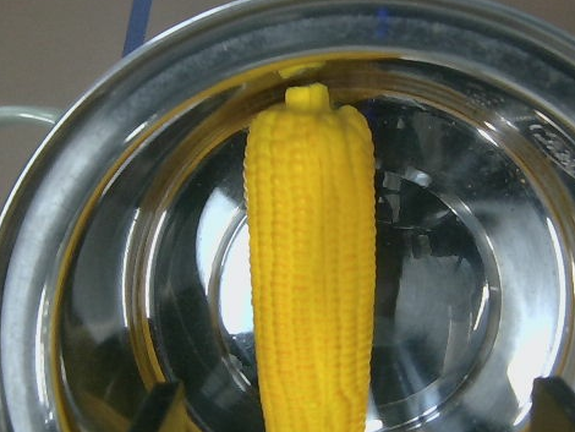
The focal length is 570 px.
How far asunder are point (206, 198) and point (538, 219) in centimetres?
13.8

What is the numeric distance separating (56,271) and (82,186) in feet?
0.095

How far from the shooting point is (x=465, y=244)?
25.3cm

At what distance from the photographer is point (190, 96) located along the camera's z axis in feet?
0.557

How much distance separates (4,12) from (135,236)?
0.164 m

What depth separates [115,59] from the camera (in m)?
0.299

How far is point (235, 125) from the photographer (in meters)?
0.211

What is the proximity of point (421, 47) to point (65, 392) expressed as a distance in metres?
0.159

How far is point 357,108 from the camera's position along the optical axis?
21.8 centimetres

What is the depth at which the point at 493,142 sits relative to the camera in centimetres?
21.7

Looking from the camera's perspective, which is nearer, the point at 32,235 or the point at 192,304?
the point at 32,235

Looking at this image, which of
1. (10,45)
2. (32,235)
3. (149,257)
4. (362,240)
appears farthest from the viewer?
(10,45)

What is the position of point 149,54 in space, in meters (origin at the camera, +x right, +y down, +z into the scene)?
(-0.039, -0.046, 0.160)

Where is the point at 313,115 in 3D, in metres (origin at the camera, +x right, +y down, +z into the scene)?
(0.009, -0.034, 0.189)

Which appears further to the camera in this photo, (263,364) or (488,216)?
(488,216)

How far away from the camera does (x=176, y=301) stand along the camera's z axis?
25.8cm

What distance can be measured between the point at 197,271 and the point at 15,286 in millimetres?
93

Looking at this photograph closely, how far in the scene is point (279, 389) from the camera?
212 millimetres

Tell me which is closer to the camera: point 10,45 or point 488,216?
point 488,216

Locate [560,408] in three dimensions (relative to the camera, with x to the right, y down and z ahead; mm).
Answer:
(62, 43, 128)

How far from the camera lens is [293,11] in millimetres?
158

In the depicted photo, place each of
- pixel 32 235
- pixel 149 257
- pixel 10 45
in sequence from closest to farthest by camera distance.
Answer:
pixel 32 235 < pixel 149 257 < pixel 10 45

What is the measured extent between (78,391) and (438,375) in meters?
0.156
